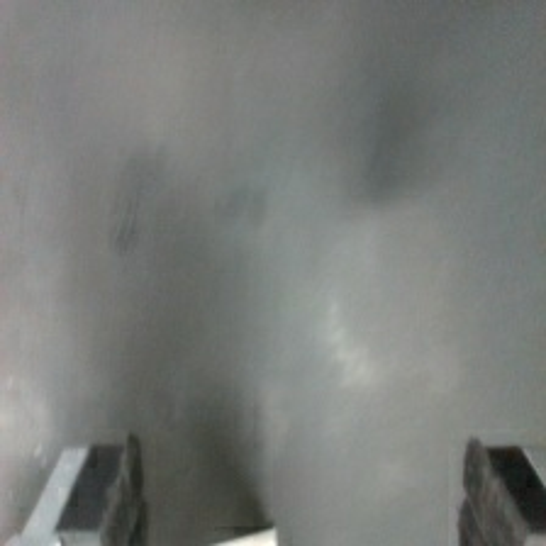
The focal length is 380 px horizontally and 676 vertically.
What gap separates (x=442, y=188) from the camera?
0.361ft

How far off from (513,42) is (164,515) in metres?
0.133

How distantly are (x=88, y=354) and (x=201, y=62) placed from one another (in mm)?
60

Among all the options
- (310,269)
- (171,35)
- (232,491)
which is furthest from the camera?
(232,491)

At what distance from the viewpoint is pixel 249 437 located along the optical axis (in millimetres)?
128

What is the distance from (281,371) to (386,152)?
0.049 meters

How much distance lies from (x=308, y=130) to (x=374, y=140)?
0.018 meters

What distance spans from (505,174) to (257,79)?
7.3cm

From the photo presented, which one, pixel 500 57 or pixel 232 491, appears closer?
pixel 500 57

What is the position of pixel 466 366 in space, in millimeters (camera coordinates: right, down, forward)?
(63, 18, 128)

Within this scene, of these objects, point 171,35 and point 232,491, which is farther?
point 232,491

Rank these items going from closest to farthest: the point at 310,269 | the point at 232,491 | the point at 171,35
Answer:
the point at 171,35 < the point at 310,269 < the point at 232,491

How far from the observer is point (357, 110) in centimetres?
10.2

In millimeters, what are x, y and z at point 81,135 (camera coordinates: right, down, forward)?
(-49, -19, 97)

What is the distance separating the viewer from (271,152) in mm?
103

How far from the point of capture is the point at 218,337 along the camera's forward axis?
0.117 m

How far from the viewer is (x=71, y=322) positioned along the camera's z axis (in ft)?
0.365

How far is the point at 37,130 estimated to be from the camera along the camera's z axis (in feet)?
0.316

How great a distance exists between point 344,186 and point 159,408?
6.9 cm

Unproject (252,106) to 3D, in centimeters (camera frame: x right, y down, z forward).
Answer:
(-0.6, -2.4, 9.9)

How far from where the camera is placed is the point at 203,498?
133 mm

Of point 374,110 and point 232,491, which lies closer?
point 374,110

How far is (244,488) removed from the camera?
134 mm
